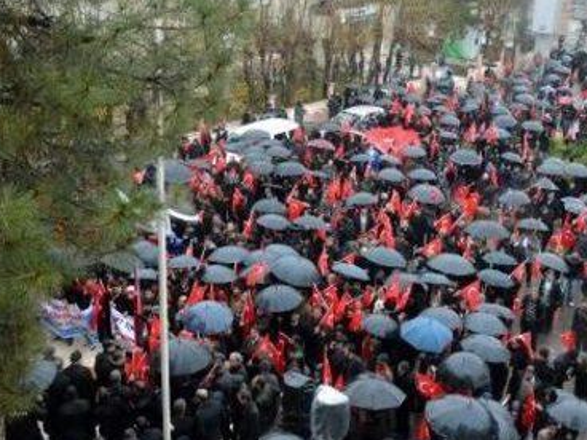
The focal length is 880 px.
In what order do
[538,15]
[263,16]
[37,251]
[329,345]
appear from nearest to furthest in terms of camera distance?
[37,251], [329,345], [263,16], [538,15]

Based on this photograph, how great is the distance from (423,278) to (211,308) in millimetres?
3220

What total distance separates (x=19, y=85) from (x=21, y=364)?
1.99 metres

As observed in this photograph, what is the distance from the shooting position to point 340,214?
16.2 meters

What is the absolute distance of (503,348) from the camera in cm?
1039

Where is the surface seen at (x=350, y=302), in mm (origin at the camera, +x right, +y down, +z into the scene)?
(777, 1122, 12142)

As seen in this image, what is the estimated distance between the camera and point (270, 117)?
84.2 ft

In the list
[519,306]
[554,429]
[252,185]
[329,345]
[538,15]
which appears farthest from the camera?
[538,15]

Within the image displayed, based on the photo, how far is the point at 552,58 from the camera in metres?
38.6

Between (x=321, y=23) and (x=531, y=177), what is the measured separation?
45.9 ft

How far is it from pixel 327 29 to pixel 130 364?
23.0 meters

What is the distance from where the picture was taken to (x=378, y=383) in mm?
9292

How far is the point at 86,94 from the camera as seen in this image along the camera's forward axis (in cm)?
583

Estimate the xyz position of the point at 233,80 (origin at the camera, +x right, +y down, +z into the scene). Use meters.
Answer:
(-0.49, -1.14, 7.14)

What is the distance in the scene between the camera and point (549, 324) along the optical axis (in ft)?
44.7

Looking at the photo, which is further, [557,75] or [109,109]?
[557,75]

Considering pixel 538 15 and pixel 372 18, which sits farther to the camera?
pixel 538 15

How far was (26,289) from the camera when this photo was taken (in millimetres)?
5401

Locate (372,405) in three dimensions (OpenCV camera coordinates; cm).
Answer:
(80, 189, 906)

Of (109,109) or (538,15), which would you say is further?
(538,15)

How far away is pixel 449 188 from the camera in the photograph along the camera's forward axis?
19.2 m

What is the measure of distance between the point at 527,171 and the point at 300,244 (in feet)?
25.4

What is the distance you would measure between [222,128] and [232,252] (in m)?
8.65
